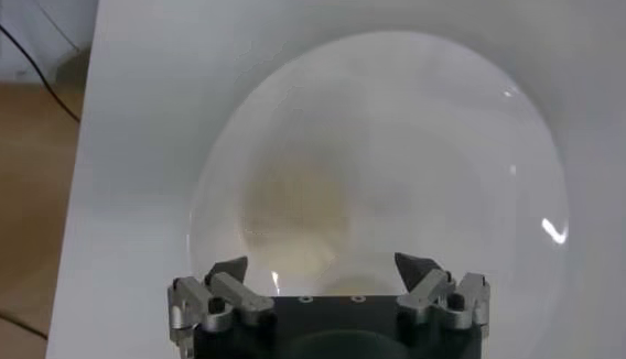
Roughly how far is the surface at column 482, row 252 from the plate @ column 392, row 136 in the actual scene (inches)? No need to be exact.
5
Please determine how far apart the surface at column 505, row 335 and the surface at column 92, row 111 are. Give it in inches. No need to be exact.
15
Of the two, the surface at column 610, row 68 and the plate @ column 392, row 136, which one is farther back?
surface at column 610, row 68
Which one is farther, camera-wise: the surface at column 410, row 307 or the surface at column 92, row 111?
surface at column 92, row 111
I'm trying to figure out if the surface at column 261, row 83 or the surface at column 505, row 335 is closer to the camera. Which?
surface at column 261, row 83
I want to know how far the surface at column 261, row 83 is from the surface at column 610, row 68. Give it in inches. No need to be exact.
13
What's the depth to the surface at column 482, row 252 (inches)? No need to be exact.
12
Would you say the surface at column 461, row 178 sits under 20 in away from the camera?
Yes
